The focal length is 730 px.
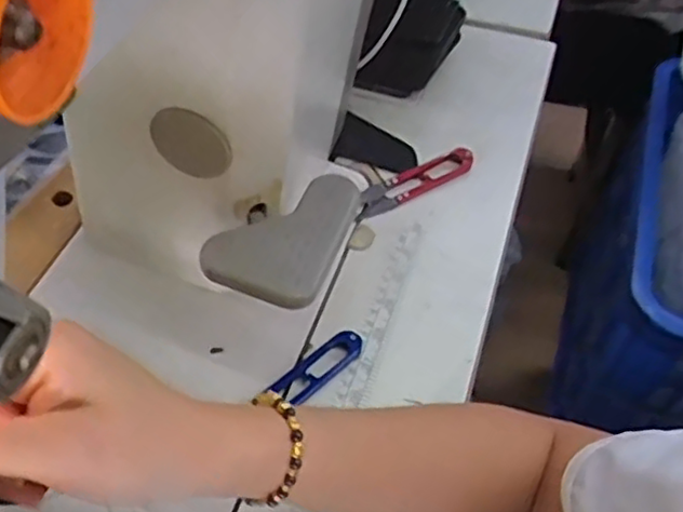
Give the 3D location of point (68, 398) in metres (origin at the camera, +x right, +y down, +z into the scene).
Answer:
(-0.091, 0.047, 0.241)

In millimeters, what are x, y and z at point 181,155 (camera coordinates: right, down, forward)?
(-88, -56, 399)

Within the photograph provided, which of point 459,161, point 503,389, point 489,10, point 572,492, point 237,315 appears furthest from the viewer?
point 503,389

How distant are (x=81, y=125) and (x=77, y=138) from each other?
13 mm

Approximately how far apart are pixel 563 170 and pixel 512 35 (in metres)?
0.862

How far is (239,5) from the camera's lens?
0.319 meters

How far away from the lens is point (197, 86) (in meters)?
0.366

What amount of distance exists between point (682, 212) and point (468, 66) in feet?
0.926

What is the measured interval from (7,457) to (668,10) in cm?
93.6

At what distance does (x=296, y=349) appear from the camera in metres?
0.471

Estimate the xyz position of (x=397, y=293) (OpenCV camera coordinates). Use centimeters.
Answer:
(3.9, 2.6, 50.9)

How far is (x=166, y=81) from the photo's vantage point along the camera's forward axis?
0.366 m

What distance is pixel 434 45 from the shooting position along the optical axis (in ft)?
1.998

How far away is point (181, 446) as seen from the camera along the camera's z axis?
0.262 meters

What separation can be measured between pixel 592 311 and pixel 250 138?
577mm

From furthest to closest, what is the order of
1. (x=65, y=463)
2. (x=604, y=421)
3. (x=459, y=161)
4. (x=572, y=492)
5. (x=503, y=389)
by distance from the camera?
(x=503, y=389)
(x=604, y=421)
(x=459, y=161)
(x=572, y=492)
(x=65, y=463)

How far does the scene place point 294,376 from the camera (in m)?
0.459

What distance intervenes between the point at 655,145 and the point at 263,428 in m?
0.669

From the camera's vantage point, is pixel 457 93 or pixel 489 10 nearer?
pixel 457 93

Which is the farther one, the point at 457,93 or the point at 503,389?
the point at 503,389

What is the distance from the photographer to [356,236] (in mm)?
536

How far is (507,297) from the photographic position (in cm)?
121.7

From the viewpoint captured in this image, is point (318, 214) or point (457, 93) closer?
point (318, 214)
